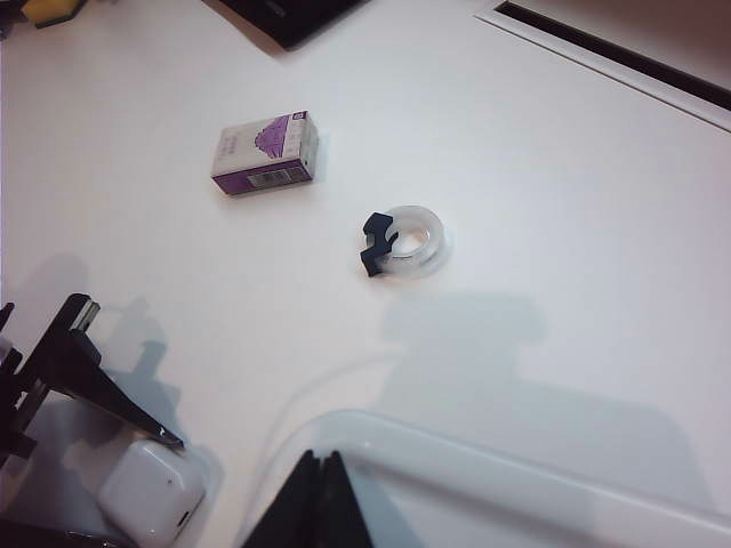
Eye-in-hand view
farther from camera: the black clip at (376, 242) or the purple-and-white box at (265, 154)? purple-and-white box
please estimate depth for the surface at (568, 16)
Use meters. 0.417
How far off is the surface at (250, 47) from whoever took this picture, in meters? 0.550
The surface at (161, 123) — depth, in meters? 0.516
Please report the distance between the lens and the surface at (700, 510). Use meters. 0.210
What's the camera depth reading for the surface at (129, 248), in meters? 0.422
I'd like to know which is nearer the camera: the surface at (570, 170) or the surface at (549, 362). surface at (549, 362)
